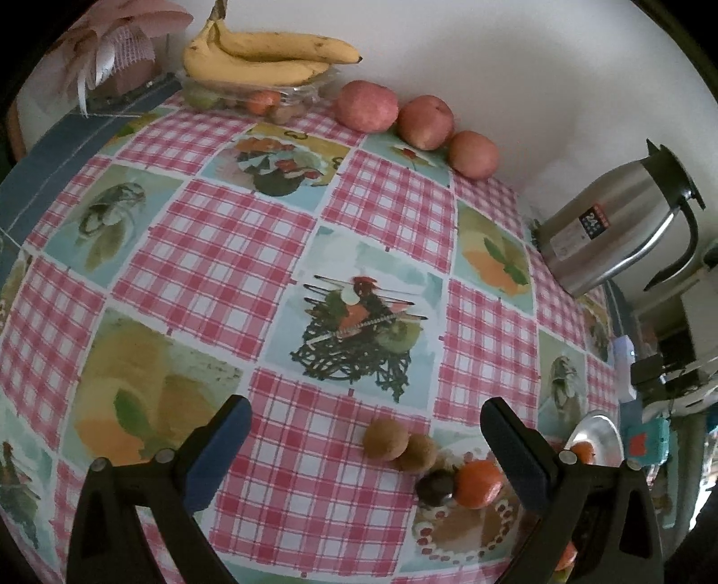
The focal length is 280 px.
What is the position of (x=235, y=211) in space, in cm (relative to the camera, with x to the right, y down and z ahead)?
(-10.0, -8.1, 18.6)

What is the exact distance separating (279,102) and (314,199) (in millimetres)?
143

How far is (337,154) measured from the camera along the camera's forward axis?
0.814ft

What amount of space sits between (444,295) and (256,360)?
156mm

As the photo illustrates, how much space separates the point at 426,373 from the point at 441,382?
1.5cm

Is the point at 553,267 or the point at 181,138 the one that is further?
the point at 553,267

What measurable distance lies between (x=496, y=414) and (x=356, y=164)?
0.26m

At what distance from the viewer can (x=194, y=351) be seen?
14.3 centimetres

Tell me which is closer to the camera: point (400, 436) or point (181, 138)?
point (400, 436)

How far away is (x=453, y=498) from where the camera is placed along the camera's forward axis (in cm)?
15.9

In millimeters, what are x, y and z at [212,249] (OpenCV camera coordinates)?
(-107, -47, 170)

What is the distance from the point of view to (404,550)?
5.33 inches

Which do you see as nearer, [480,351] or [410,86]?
[480,351]

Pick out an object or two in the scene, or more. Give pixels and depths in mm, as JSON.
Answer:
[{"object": "brown fruits", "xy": [397, 445], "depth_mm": 144}, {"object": "tangerine", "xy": [478, 484], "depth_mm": 143}]

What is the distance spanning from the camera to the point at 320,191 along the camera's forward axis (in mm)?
220

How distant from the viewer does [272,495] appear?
12.8cm

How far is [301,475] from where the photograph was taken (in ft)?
0.46

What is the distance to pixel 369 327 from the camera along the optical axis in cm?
18.9
